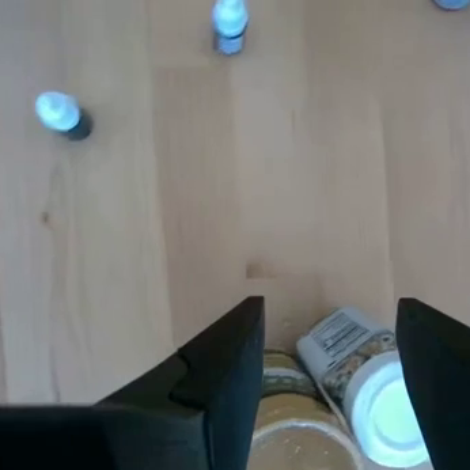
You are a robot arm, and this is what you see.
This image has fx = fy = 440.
> Which way, right or left, should the robot turn its wrist to bring the white-lidded jar at 348,352 to the middle of the picture?
right
> Which way must the camera pan, left or right, for the white-lidded jar at 348,352 to leave the frame without ever passing the middle?
left
